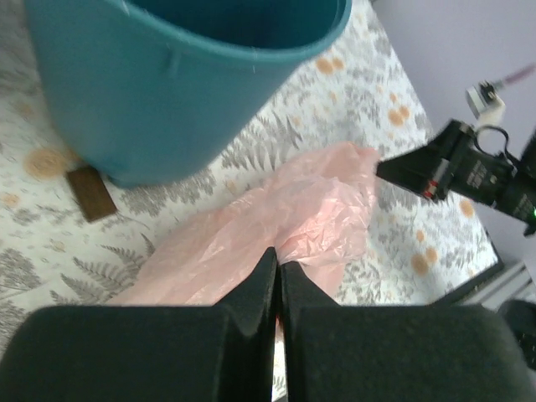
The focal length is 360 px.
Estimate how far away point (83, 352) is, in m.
0.032
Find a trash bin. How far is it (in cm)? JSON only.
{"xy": [162, 70], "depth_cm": 22.1}
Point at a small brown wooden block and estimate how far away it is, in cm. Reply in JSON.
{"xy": [95, 201], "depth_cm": 38.7}
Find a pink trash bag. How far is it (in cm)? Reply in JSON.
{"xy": [302, 215], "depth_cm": 35.8}
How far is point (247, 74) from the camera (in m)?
0.236
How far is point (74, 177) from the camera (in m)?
0.386
